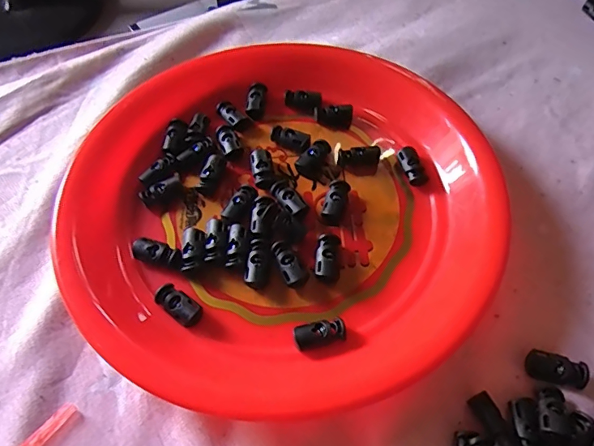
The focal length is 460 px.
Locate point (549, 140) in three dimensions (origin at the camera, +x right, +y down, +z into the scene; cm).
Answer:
(18.1, -5.9, 32.7)

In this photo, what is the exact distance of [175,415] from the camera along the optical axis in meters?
0.230

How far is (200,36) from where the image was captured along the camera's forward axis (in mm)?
377

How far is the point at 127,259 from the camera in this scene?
0.271 meters

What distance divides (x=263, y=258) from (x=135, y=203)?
0.096 metres

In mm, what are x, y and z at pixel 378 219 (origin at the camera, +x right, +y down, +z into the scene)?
(51, -2, 286)

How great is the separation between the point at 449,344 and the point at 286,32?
291mm

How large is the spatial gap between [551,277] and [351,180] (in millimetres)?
133

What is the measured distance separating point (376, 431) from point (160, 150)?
0.219 meters

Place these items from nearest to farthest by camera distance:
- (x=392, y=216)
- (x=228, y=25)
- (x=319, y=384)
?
1. (x=319, y=384)
2. (x=392, y=216)
3. (x=228, y=25)

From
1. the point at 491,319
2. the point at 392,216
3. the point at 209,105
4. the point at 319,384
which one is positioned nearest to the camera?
the point at 319,384

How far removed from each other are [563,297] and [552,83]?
0.185 m

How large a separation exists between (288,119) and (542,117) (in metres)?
0.189

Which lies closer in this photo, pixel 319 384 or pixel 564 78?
pixel 319 384

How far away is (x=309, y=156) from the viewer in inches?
11.89

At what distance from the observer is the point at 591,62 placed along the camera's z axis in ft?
1.214

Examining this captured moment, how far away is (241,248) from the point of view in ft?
0.866

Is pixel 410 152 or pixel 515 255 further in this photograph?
pixel 410 152

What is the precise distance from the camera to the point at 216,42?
0.377 metres

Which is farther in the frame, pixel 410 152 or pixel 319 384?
pixel 410 152

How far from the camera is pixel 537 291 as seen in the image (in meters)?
0.264

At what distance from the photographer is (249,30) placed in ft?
1.275

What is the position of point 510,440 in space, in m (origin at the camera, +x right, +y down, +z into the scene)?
(0.099, 0.101, 0.212)
